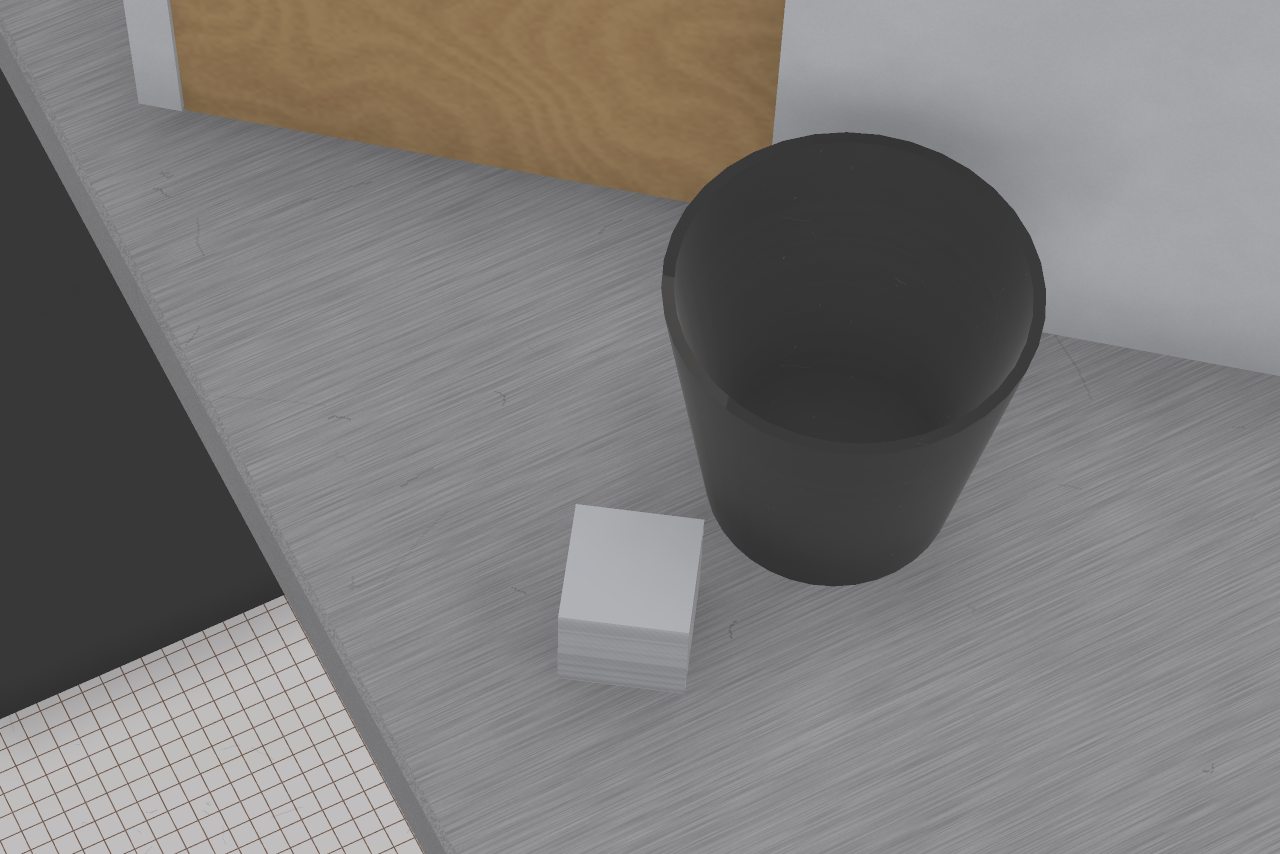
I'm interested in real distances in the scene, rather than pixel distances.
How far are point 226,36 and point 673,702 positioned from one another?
0.21 m

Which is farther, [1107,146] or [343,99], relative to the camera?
[343,99]

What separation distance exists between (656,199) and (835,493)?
14.8cm

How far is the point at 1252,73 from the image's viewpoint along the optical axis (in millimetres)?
887

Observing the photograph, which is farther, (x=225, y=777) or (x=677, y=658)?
(x=225, y=777)

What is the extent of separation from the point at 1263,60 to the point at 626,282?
197mm

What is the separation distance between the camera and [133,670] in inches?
78.51

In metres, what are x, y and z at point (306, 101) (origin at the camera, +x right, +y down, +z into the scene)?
(-0.088, -0.086, 1.002)

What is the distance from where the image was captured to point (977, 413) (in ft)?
2.88

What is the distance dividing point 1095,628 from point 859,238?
0.12 metres

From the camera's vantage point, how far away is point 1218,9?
870mm

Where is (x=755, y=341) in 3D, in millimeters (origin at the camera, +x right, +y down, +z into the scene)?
(29, -22, 964)

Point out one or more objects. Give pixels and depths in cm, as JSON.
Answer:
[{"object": "block", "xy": [629, 598], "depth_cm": 91.6}]

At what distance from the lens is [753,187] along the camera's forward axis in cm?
92.1

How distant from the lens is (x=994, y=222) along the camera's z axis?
913mm

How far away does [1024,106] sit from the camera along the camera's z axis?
91.6 centimetres

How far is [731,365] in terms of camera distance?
3.153 feet
